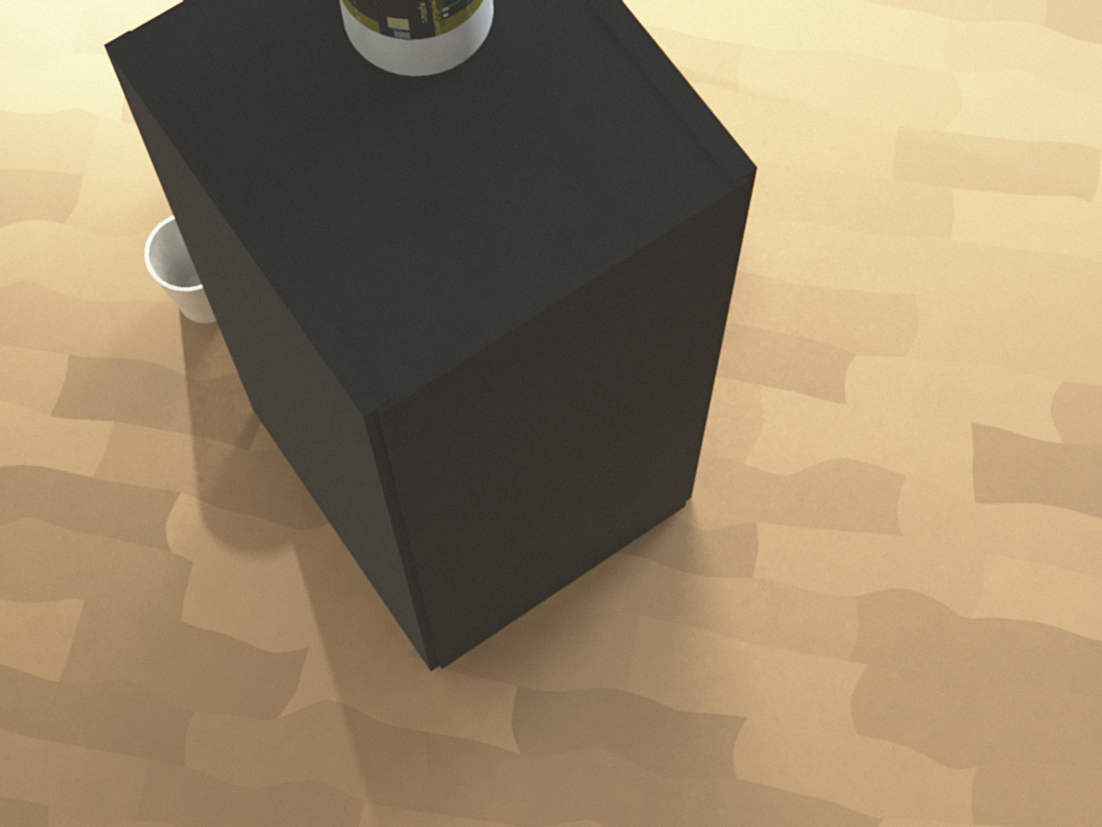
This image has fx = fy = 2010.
Length of the straight line joining pixel [781, 72] and pixel [181, 247]? Use m. No need to be exact.
Answer: about 0.6 meters
For pixel [181, 247] and pixel [276, 5], which is farther from the camera?
Answer: pixel [181, 247]
Depth estimate for pixel [162, 775], please. Use m. No need to be exact.
Answer: about 1.6 meters
pixel [673, 514] further than 1 meter from cam
(yes/no)
Answer: yes
Checking: how far is pixel [781, 72] from my camera right now? Use m. No need to be exact.
Answer: about 1.9 meters
Work out how far pixel [825, 134] is from the camera's viewpoint. Use m. No need to be exact.
Answer: about 1.8 meters
Pixel [673, 514] to pixel [825, 134], how far? Use m. No need to be exact.
Answer: about 0.4 meters
depth of pixel [691, 486]
Use m. No need to be exact.
Answer: about 1.7 meters
